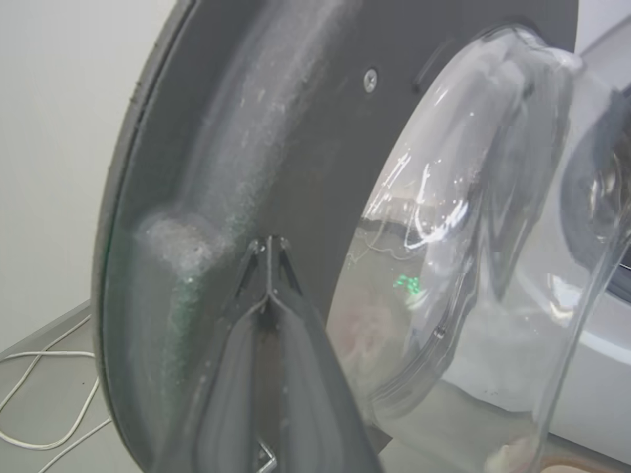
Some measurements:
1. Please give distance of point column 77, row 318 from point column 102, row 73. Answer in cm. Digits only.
68.1
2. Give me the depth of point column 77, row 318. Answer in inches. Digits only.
33.9
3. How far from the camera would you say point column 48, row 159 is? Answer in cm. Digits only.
63.9
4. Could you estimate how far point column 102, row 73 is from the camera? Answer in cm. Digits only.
63.7
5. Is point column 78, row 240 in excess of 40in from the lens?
no
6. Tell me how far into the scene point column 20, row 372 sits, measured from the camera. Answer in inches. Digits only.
28.0
